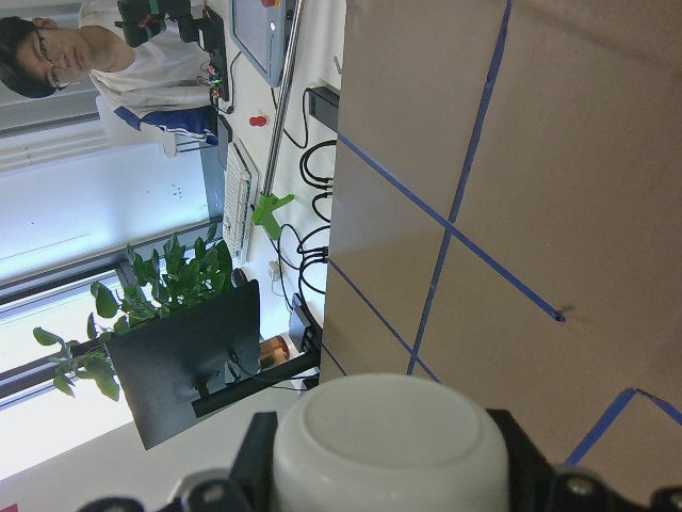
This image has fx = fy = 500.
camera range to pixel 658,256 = 37.6 cm
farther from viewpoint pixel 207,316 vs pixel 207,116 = pixel 207,116
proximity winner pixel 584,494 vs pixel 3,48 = pixel 584,494
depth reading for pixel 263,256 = 138.9 cm
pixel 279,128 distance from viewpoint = 87.6 cm
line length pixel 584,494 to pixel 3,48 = 152.0 cm
